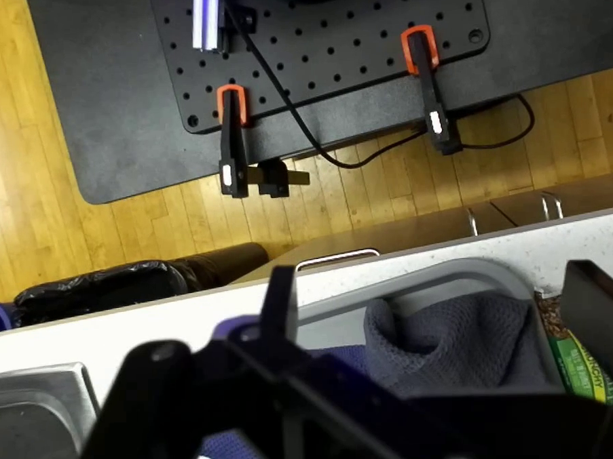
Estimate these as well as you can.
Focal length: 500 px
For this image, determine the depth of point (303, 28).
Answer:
about 0.466 metres
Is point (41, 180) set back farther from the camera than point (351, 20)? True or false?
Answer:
true
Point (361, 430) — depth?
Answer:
about 0.077 metres
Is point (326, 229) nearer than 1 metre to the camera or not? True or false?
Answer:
false
